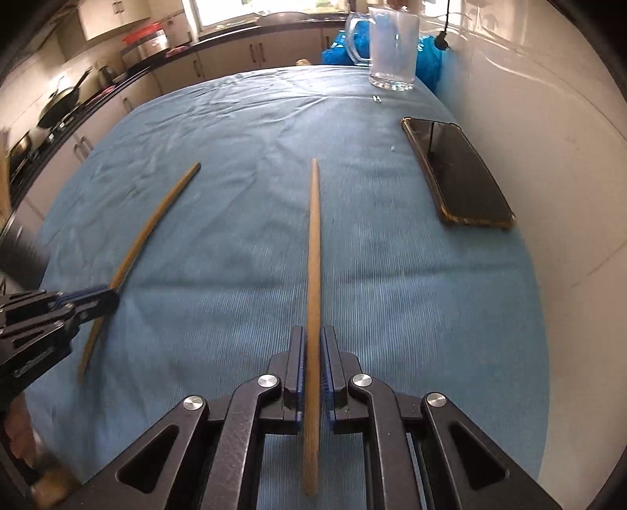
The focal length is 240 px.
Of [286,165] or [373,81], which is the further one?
[373,81]

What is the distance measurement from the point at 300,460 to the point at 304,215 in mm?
158

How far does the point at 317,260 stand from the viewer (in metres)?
0.15

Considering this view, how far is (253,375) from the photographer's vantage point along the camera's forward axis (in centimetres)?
12.2

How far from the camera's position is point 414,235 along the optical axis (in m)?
0.16

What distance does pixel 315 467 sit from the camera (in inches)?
3.59

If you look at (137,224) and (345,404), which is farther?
(137,224)

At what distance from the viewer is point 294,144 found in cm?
21.8

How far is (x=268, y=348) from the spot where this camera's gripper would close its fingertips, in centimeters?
2.5

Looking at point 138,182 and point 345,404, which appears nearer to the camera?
point 345,404

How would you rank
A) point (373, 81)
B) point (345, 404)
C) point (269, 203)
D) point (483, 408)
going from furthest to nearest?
point (373, 81) → point (269, 203) → point (483, 408) → point (345, 404)

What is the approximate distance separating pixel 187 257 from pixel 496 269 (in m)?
0.23

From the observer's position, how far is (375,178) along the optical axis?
188mm

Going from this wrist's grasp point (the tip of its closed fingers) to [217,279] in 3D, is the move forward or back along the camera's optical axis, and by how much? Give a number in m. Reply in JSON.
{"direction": "forward", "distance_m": 0.024}

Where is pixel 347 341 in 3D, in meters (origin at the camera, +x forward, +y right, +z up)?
(0.128, 0.021, -0.039)

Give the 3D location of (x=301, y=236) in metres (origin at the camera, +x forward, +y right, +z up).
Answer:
(0.165, -0.005, 0.024)

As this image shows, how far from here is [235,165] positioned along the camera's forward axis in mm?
211

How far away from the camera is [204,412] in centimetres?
6.4

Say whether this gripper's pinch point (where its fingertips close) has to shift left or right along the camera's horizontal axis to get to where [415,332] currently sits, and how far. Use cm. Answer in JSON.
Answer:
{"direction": "right", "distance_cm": 6.1}

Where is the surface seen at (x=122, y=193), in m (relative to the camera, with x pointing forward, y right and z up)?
(0.218, -0.228, 0.095)

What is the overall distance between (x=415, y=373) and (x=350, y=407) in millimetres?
63

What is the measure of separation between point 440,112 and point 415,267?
278 mm

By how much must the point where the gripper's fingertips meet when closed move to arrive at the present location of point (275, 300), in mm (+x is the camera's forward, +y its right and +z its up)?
(15, -21, 19)

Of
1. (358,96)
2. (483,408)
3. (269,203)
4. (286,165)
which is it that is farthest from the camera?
(358,96)

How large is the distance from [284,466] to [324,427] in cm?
3.3

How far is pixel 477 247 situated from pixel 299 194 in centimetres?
14.6

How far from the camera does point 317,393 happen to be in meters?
0.11
